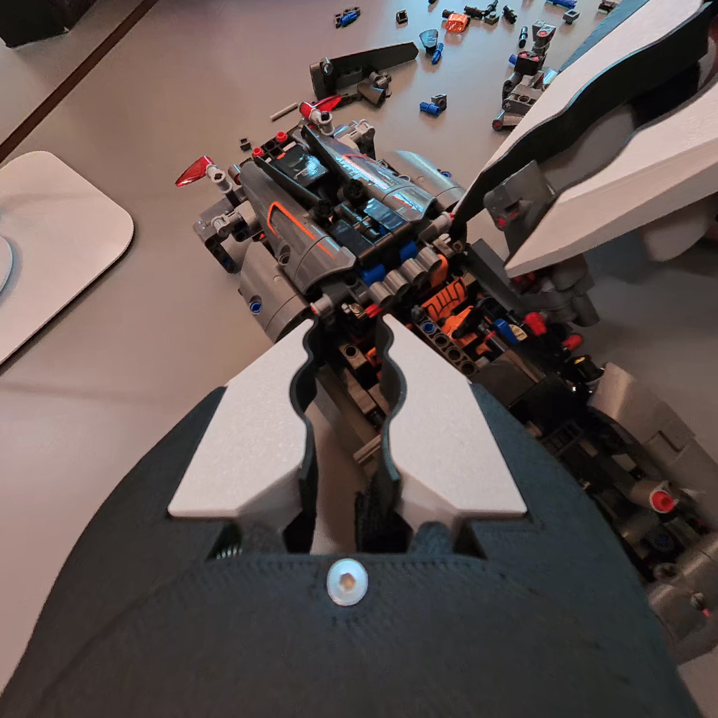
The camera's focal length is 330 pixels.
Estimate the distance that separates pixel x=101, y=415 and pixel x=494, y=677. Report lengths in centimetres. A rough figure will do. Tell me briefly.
Pixel x=101, y=415 and pixel x=494, y=677 sit about 22 cm from each other.
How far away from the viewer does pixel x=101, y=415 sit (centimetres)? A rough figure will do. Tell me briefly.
Pixel x=101, y=415 lies at roughly 18 cm from the camera.
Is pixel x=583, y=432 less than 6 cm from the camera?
no
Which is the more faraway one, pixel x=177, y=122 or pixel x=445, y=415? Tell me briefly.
Of the pair pixel x=177, y=122 and pixel x=445, y=415, the one farther out is pixel x=177, y=122.
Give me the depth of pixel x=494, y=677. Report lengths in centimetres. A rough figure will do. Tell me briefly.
The z-distance from the camera to pixel x=494, y=677 is 4 cm.
